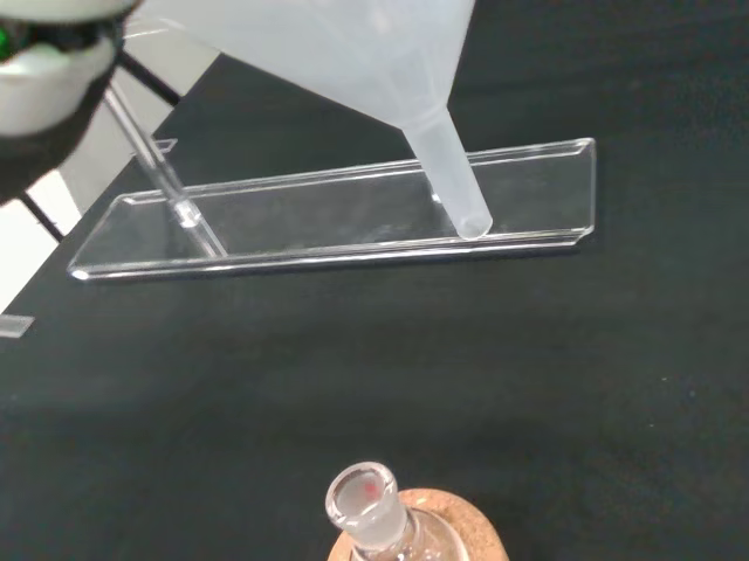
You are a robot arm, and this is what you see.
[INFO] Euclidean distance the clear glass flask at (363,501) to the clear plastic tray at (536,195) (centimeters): 28.3
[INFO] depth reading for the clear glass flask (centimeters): 25.5
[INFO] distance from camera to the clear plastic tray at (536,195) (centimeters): 47.7
